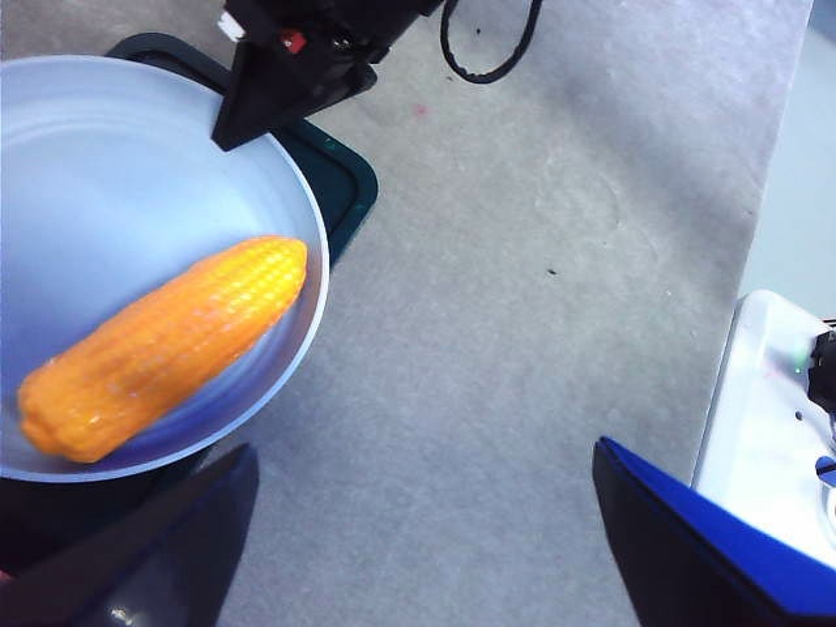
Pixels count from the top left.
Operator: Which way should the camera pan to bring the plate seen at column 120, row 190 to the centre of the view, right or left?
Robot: left
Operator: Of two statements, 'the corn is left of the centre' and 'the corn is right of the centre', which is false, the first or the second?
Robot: the second
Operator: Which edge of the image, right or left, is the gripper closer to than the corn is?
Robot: right
